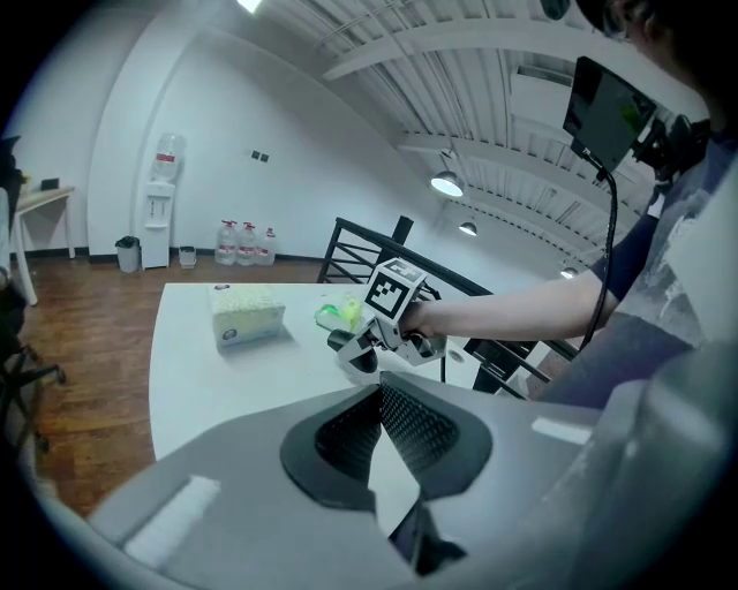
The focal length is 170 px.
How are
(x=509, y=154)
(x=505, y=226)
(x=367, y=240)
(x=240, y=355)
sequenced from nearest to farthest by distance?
(x=240, y=355) → (x=367, y=240) → (x=509, y=154) → (x=505, y=226)

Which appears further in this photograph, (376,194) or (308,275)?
(376,194)

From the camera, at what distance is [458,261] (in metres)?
4.234

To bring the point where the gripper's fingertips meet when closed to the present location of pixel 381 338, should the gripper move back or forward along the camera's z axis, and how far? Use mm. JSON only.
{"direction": "forward", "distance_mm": 158}

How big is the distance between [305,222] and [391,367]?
269.5 cm

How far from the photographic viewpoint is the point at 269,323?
0.305 metres

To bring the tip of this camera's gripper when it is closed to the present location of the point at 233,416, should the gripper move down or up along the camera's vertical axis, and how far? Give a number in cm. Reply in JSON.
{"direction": "down", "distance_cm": 11.8}

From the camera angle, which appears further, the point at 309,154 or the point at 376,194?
the point at 376,194

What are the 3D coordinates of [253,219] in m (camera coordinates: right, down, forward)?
(-1.610, -0.956, 1.963)

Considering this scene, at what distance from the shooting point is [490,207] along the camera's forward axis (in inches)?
134.22

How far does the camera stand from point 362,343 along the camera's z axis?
0.274 meters

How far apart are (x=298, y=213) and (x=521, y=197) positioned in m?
4.215

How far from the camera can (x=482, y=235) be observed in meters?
3.896

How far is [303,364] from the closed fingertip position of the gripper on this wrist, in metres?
0.258

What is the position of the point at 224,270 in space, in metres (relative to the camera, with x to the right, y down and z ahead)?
(-1.775, -0.246, 1.694)

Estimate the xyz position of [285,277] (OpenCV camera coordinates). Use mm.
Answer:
(-1182, -184, 2185)

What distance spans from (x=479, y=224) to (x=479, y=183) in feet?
3.632

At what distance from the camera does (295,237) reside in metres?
2.539

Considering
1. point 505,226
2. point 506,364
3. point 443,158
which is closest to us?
point 443,158

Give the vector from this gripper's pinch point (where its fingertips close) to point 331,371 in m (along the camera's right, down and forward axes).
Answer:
(-0.091, 0.107, 0.211)

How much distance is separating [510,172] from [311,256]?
12.478 feet

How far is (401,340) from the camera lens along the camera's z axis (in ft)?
0.820

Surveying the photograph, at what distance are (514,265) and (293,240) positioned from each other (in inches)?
185.77

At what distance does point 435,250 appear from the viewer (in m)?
4.576

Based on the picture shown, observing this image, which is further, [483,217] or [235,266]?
[483,217]

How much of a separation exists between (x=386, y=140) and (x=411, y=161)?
82.1 centimetres

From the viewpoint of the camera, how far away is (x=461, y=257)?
4.182 metres
